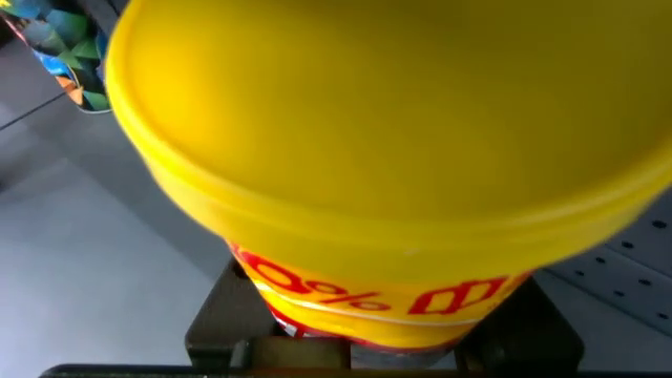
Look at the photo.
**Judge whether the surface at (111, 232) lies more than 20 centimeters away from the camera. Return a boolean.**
True

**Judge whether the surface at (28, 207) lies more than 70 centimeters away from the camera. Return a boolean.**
False

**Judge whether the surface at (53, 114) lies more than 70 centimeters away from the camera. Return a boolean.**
False

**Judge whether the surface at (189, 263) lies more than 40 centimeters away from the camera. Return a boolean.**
False

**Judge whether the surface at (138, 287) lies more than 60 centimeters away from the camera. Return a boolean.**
False

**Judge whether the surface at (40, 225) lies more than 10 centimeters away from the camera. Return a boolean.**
True

